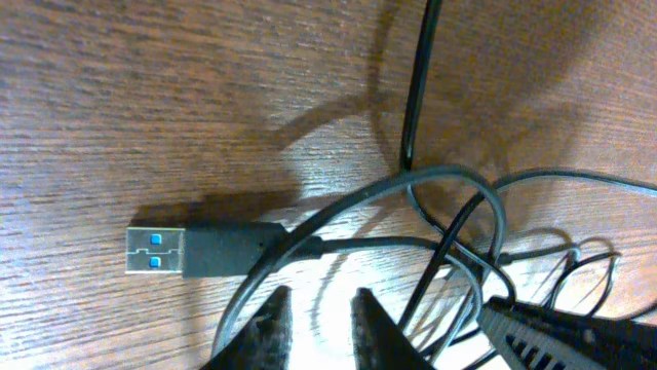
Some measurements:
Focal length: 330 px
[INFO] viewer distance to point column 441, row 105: 0.103 metres
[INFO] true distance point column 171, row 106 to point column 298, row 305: 0.085 metres
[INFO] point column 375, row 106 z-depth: 0.093 metres
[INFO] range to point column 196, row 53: 0.068 metres
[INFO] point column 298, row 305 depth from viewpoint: 0.125 metres
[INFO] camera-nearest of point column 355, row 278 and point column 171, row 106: point column 171, row 106
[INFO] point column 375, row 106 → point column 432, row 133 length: 0.025 metres
